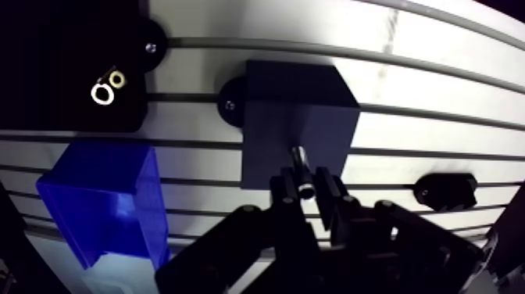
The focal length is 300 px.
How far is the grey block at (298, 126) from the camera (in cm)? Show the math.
True size ≈ 7.2 cm
Edges: (244, 124), (355, 129)
Size in the image = √((355 - 244)² + (129 - 124)²) = 111 px
Depth = focal length × true size / size in the image = 300 × 7.2 / 111 = 19.5 cm
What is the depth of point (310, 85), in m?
0.20
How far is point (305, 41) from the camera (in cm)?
22.2
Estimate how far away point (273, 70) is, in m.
0.22
